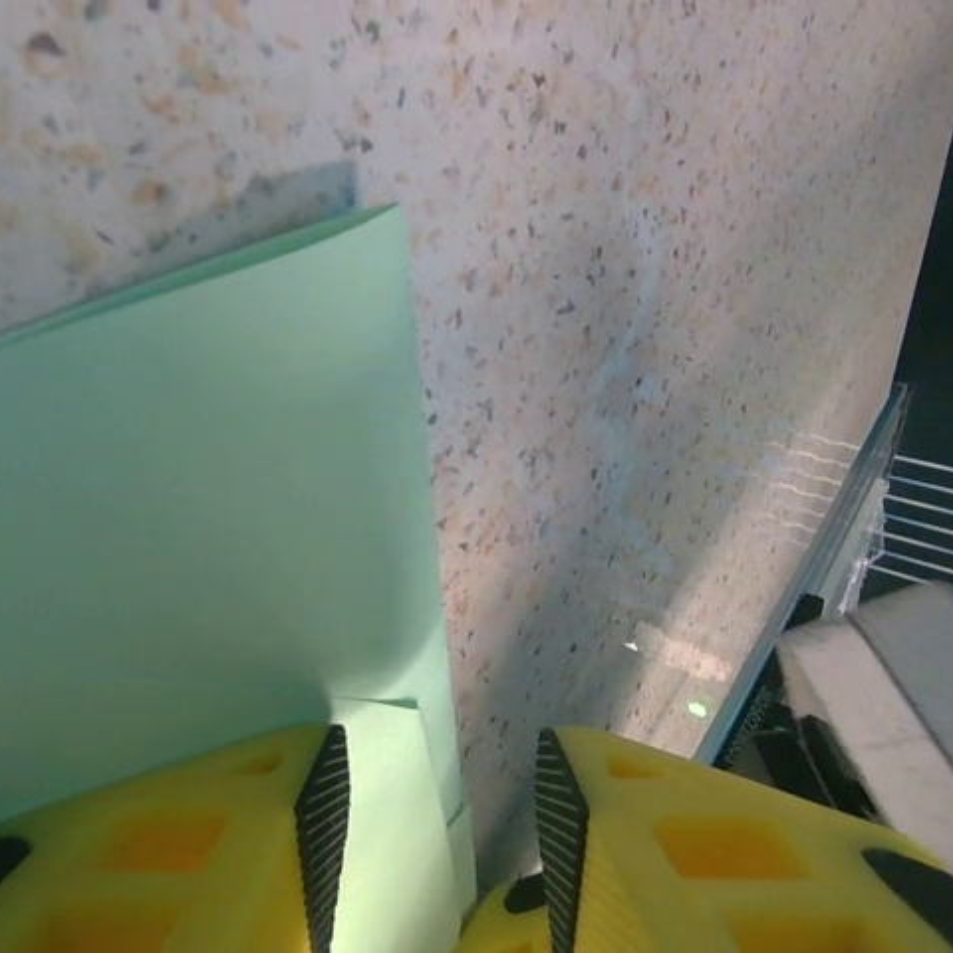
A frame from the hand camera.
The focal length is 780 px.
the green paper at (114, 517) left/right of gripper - left
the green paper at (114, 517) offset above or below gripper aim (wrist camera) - 4.0 centimetres up
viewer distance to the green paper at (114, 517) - 6.5 centimetres
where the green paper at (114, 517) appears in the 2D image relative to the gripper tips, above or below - above
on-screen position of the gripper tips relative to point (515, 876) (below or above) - above
